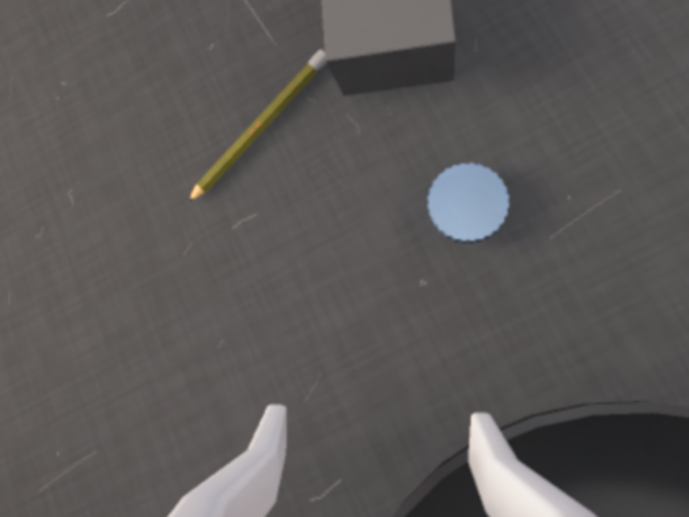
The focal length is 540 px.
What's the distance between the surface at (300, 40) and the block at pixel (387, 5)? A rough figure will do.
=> Roughly 6 cm.
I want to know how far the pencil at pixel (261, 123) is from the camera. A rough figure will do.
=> The pencil at pixel (261, 123) sits about 26 cm away.
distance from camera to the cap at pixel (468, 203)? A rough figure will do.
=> It's 23 cm away.
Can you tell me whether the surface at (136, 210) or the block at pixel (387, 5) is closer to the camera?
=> It's the block at pixel (387, 5).
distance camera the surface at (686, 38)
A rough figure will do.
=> 23 cm from the camera.
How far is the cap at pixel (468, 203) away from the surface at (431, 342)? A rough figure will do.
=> I'd say 6 cm.
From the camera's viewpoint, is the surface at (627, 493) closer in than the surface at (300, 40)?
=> yes
